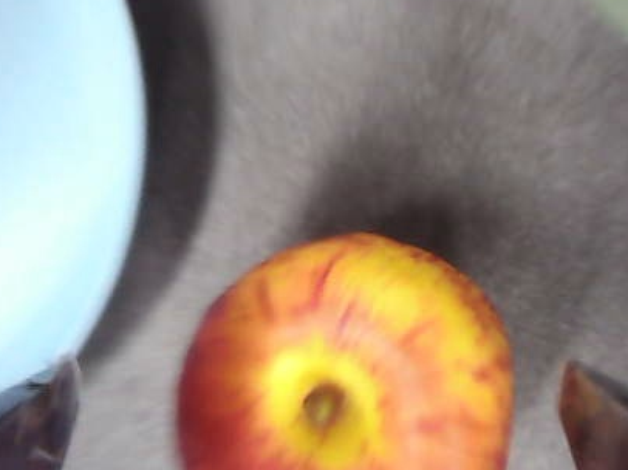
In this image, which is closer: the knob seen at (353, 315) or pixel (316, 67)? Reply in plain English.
No knob in view, so I can't say.

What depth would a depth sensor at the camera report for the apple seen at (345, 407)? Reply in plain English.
The apple seen at (345, 407) lies at roughly 128 millimetres from the camera.

